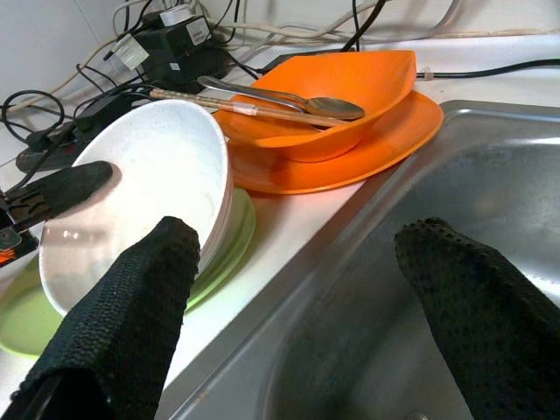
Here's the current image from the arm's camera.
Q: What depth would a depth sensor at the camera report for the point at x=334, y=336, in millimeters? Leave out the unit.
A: 253
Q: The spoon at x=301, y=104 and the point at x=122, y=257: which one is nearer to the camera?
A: point at x=122, y=257
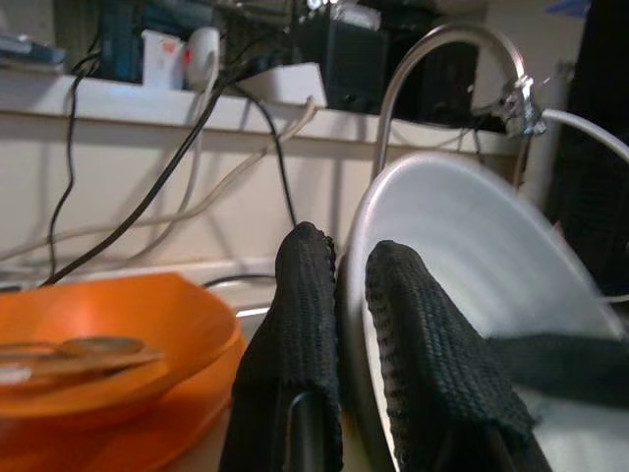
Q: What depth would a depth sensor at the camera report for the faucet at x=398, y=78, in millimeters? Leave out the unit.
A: 482
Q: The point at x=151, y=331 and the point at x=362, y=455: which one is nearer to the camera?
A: point at x=362, y=455
